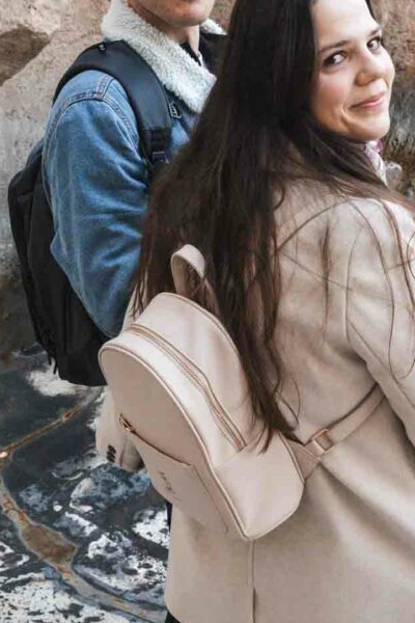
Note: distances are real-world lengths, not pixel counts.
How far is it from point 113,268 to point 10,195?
38cm

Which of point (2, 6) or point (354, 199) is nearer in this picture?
point (354, 199)

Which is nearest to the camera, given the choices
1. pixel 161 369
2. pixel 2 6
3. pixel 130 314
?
pixel 161 369

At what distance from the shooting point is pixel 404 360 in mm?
1211

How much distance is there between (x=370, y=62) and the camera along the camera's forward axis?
51.2 inches

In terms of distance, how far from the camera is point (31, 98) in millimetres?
3784

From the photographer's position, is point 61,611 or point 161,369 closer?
point 161,369

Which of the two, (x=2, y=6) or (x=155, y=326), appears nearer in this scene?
(x=155, y=326)

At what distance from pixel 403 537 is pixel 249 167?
43 centimetres

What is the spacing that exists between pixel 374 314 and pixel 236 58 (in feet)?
1.10

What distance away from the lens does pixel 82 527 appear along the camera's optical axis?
2717mm

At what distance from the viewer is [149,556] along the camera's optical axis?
2611mm

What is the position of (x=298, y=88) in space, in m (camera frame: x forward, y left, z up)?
(1.28, -0.10, 0.25)

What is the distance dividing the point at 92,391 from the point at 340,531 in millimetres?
2088

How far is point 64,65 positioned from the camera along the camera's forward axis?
154 inches

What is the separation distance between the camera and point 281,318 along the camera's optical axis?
1.25m

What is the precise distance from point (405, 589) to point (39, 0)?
240cm

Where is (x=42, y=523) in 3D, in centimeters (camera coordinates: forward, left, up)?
(273, 38, -49)

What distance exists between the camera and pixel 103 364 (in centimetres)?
127

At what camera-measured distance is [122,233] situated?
63.7 inches

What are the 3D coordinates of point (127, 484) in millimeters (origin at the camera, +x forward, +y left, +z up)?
(2877, 195, -420)

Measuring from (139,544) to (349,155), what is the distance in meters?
1.56

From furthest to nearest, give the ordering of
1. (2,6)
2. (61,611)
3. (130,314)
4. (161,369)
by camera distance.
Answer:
(2,6) > (61,611) > (130,314) > (161,369)
